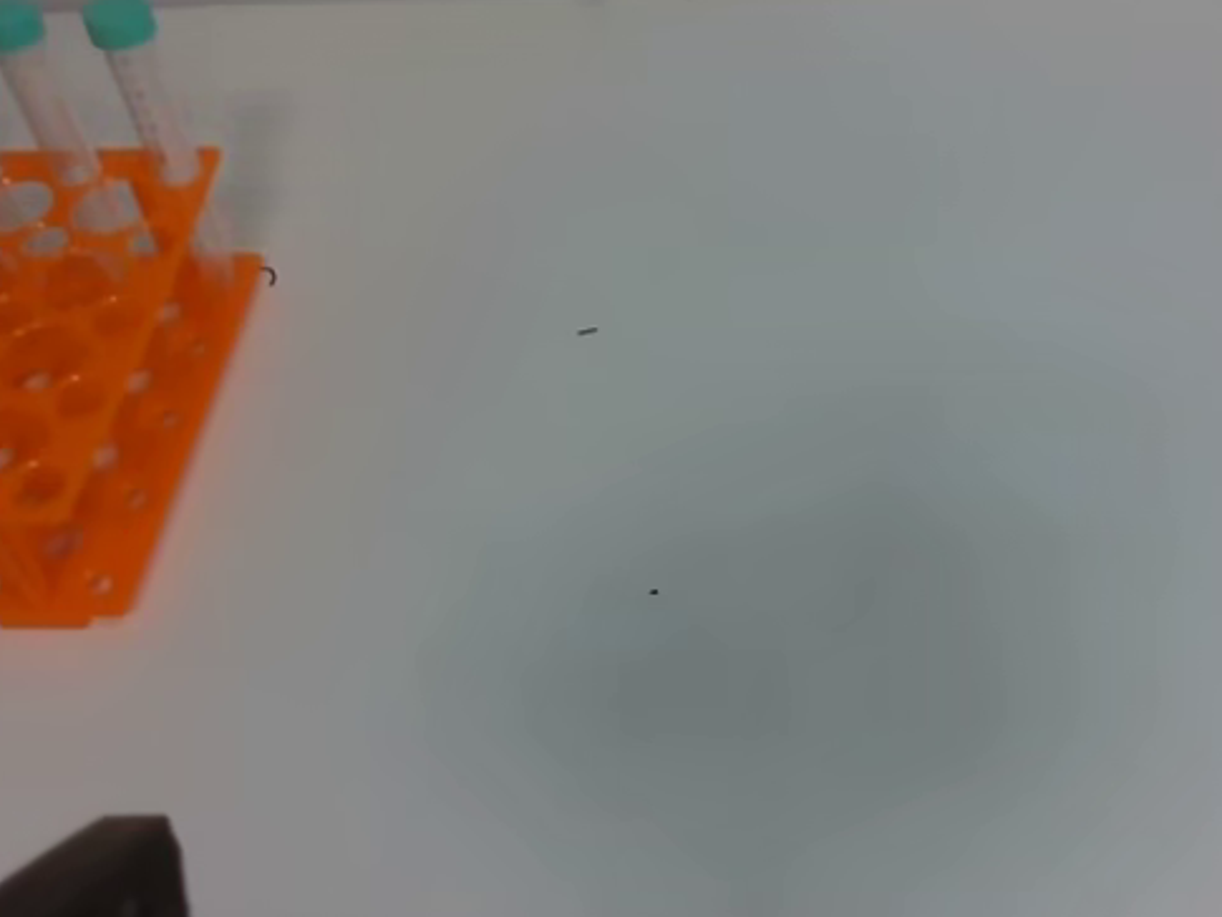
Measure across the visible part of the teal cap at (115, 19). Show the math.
Real size ≈ 2.1 cm
Edge pixels: (86, 30), (151, 8)
Size in the image = √((151 − 86)² + (30 − 8)²) = 69 px
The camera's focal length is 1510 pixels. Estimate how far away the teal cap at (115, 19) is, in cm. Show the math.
Distance = focal length × real size / size in the image = 1510 × 2.1 / 69 = 46.0 cm
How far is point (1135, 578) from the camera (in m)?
0.46
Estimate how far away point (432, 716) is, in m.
0.44
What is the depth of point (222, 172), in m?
0.63
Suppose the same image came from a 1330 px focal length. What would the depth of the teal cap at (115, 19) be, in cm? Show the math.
Distance = focal length × real size / size in the image = 1330 × 2.1 / 69 = 40.5 cm
